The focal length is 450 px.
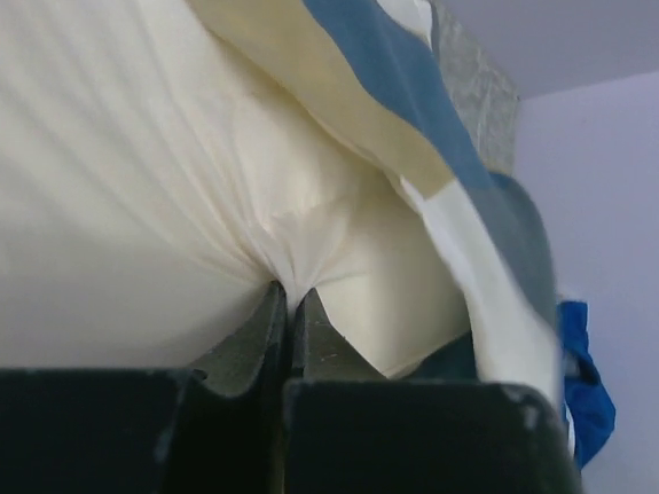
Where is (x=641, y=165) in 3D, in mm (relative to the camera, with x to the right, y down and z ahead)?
(476, -124, 692)

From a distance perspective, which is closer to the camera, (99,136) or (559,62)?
(99,136)

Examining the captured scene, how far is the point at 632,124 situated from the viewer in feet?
2.325

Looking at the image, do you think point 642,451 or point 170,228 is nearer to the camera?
point 170,228

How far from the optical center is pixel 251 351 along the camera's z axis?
0.293ft

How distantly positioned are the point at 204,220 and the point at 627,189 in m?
0.751

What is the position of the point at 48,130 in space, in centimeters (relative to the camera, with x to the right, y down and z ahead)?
(-8.7, -3.6, 13.4)

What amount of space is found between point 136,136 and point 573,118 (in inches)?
31.89

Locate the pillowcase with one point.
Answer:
[409, 89]

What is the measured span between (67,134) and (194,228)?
4.8 cm

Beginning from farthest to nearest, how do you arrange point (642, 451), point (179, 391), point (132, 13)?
point (642, 451), point (132, 13), point (179, 391)

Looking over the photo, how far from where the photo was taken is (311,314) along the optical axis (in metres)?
0.114

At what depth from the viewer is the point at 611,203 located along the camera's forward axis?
710 millimetres

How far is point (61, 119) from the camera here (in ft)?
0.442

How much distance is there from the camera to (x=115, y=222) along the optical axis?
0.141m

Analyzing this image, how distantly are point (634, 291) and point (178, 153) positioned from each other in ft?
2.416

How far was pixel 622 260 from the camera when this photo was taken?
688 mm

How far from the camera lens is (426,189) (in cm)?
14.1
